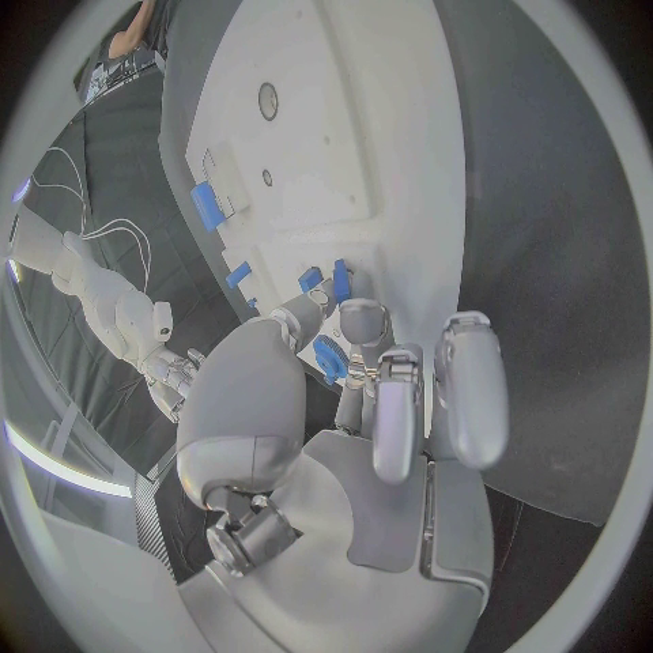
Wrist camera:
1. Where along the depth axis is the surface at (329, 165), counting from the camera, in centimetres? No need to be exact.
Maybe 9 centimetres.
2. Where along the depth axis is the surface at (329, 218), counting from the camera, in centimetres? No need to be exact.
Maybe 11 centimetres.
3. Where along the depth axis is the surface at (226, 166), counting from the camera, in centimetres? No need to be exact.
Maybe 15 centimetres.
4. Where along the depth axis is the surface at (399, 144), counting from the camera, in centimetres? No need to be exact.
Maybe 7 centimetres.
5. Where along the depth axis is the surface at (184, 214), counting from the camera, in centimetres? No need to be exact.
Maybe 47 centimetres.
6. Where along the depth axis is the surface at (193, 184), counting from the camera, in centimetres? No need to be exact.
Maybe 28 centimetres.
